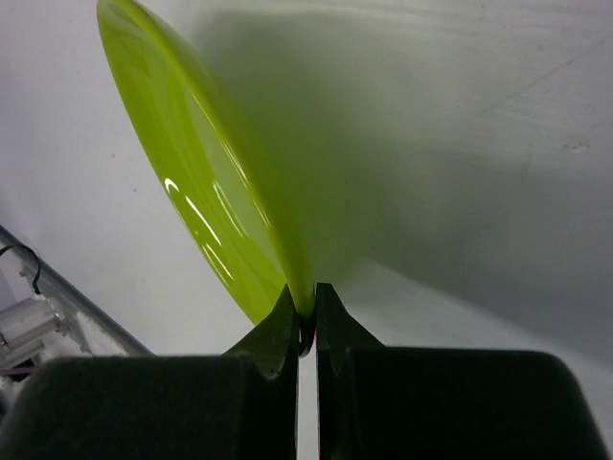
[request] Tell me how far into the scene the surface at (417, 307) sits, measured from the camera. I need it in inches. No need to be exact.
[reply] Looks like 6in.
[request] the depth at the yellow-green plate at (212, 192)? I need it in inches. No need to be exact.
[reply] The depth is 8in.
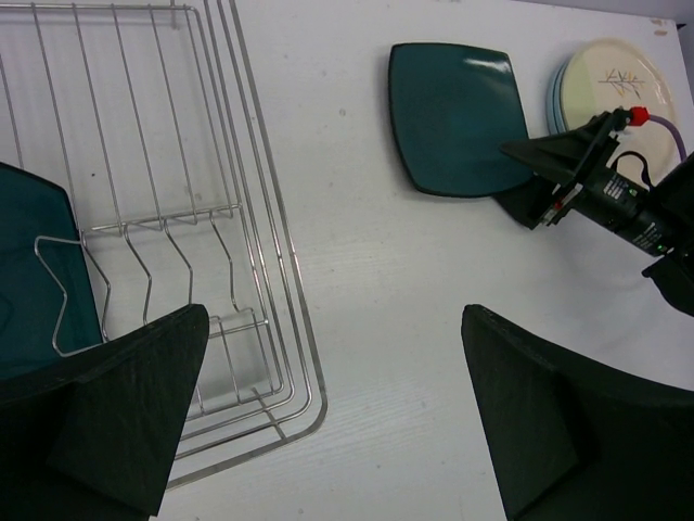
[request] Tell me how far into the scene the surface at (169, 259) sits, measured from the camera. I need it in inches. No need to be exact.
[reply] Looks like 15in.
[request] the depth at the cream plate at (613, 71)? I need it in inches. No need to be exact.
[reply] The depth is 23in.
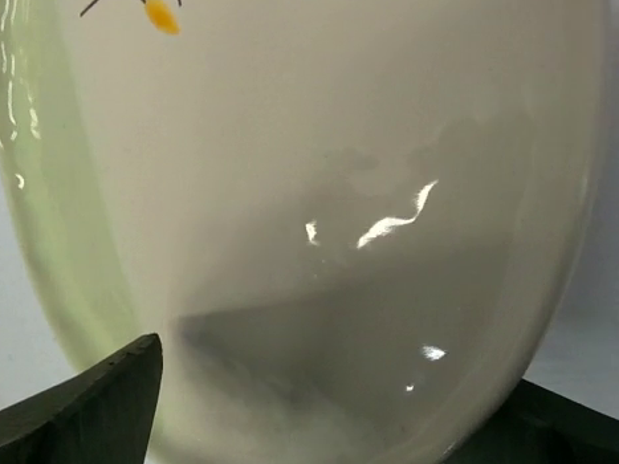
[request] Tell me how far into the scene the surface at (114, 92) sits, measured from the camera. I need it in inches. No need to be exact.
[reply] Looks like 7in.
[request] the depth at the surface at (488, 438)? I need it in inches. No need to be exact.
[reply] The depth is 4in.
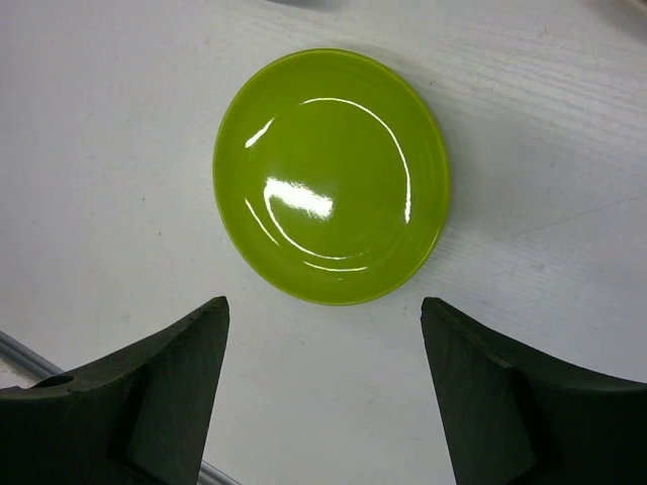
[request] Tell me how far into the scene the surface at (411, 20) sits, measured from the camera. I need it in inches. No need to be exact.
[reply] Looks like 8in.
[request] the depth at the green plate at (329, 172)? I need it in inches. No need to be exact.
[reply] The depth is 10in.
